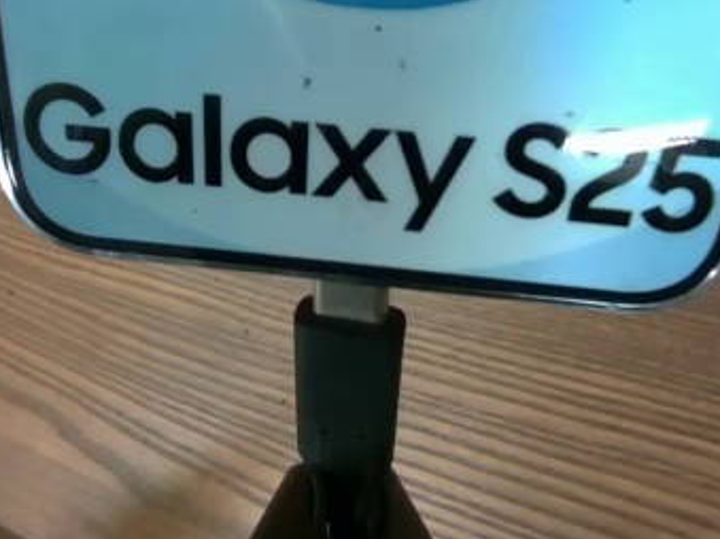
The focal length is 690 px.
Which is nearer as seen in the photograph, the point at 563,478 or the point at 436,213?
the point at 436,213

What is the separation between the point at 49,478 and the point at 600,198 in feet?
1.550

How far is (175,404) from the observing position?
0.399 meters

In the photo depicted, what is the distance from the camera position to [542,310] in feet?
0.988

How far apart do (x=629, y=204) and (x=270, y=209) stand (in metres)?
0.032

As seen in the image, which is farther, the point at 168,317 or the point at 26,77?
the point at 168,317

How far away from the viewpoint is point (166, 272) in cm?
39.9

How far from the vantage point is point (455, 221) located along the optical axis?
0.063 m

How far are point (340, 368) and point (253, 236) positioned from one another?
23 mm

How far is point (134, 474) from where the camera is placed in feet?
1.360

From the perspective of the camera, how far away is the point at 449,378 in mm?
322

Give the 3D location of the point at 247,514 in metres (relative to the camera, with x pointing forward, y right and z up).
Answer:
(0.377, -0.061, -0.133)

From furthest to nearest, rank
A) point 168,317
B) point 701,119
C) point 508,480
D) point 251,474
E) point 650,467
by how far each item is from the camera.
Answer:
point 168,317 > point 251,474 > point 508,480 > point 650,467 > point 701,119

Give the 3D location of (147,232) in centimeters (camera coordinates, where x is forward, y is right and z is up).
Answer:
(6.7, -2.1, 0.4)

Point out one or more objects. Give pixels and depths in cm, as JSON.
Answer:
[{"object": "charger connector", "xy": [349, 385], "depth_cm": 8.3}]

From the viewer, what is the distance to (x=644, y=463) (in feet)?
0.933

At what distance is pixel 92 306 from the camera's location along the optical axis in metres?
0.429

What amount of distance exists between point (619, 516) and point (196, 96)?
0.284 meters
